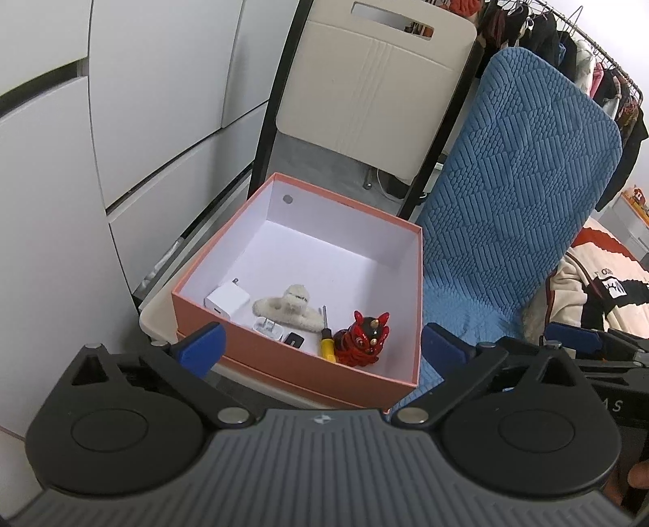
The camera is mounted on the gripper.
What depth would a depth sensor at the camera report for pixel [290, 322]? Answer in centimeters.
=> 46.1 centimeters
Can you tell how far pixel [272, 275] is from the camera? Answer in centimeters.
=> 54.4 centimeters
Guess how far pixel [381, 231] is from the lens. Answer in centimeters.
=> 59.3 centimeters
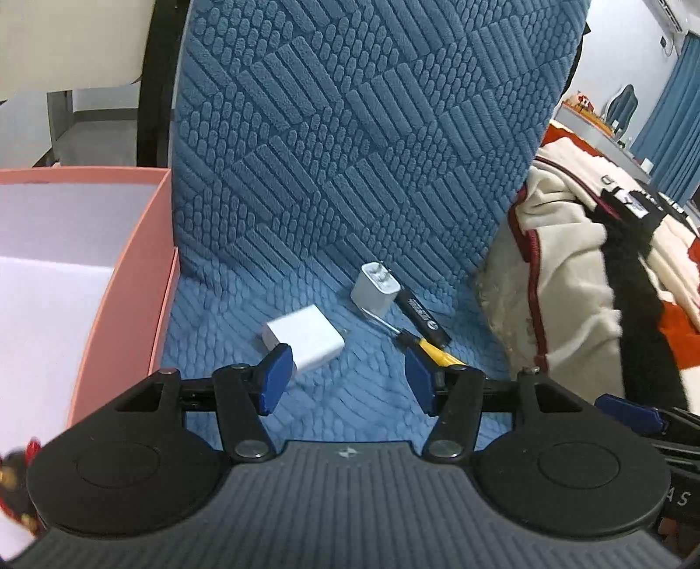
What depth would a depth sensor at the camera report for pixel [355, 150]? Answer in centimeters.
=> 27.7 centimeters
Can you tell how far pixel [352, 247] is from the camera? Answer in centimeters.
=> 34.2 centimeters
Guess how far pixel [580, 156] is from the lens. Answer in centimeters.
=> 39.3 centimeters
